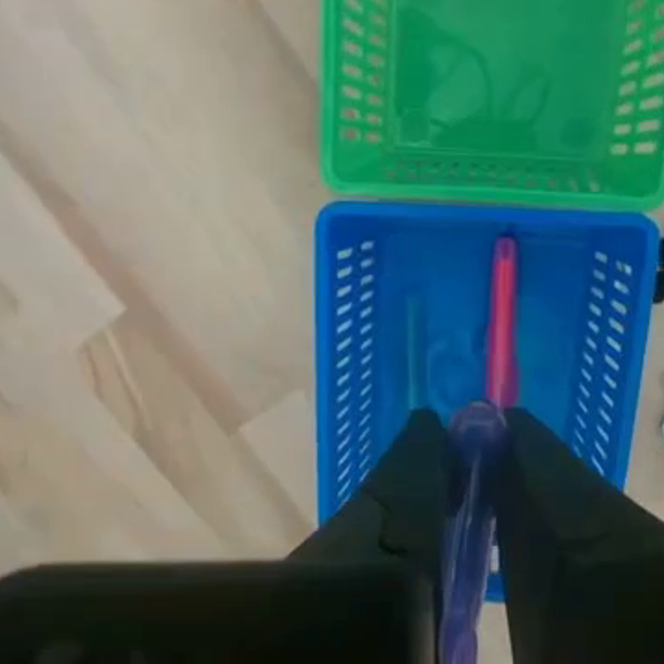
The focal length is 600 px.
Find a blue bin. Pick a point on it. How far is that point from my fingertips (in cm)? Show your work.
Where the fingertips would meet: pixel (460, 437), depth ≈ 10.9 cm
Blue bin: pixel (401, 251), depth ≈ 25.9 cm
Forward = object depth - fingertip depth = 25.9 - 10.9 = 15.0 cm
Right of the fingertips ≈ -1.1 cm
Down from the fingertips ≈ -5.5 cm
Straight-line distance = sqrt(forward^2 + right^2 + down^2) = sqrt(15.0^2 + (-1.1)^2 + (-5.5)^2) = 16.0 cm
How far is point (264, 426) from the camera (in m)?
0.30
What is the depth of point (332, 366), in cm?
22.2
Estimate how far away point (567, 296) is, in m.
0.26
